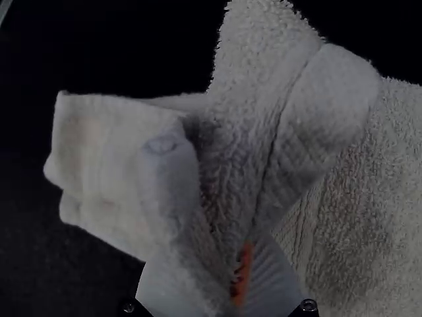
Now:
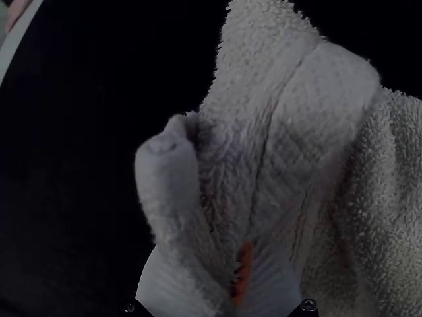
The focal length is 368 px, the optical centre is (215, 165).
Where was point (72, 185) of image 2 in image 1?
[13, 171]
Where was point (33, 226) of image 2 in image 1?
out of view
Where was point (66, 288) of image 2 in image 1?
[12, 243]
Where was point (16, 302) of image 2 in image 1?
out of view
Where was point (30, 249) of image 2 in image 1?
out of view
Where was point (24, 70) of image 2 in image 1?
out of view
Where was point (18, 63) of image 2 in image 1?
out of view
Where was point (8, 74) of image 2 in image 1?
out of view
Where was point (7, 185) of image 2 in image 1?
out of view
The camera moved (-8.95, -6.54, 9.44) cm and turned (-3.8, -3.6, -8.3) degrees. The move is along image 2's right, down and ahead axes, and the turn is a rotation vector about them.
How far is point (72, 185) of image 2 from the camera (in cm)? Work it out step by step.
Same point in image 1: (13, 171)
Lens distortion: too large to triangulate
Depth ~ 27.4 cm
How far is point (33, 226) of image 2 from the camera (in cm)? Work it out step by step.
Same point in image 1: out of view, so can't triangulate
Depth ~ 29.4 cm
